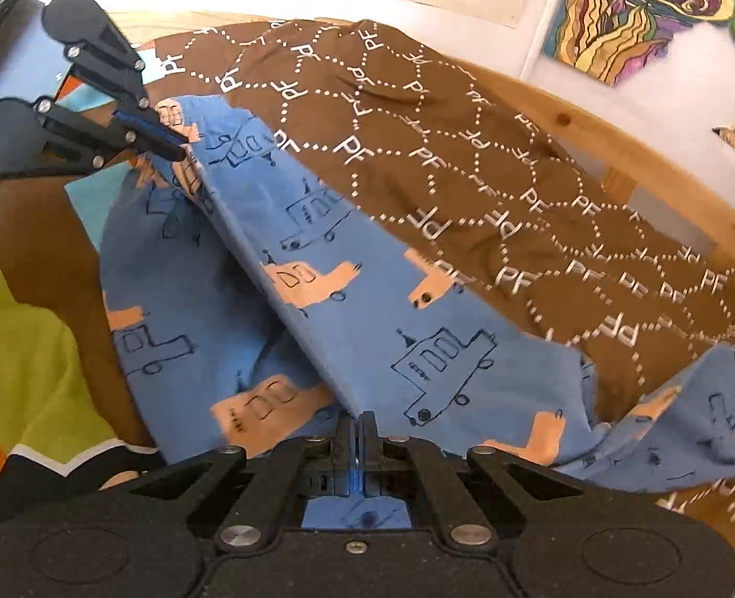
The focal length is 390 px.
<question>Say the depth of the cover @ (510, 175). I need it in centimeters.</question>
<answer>Looks like 42.1 centimeters.</answer>
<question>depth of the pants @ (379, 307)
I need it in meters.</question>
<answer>About 0.234 meters from the camera.</answer>
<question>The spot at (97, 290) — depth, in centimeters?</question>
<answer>About 21.4 centimeters.</answer>
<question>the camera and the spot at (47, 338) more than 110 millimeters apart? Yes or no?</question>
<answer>Yes.</answer>
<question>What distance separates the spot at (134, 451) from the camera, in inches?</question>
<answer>6.2 inches from the camera.</answer>
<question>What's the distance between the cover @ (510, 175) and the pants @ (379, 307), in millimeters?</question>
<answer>About 287 millimeters apart.</answer>
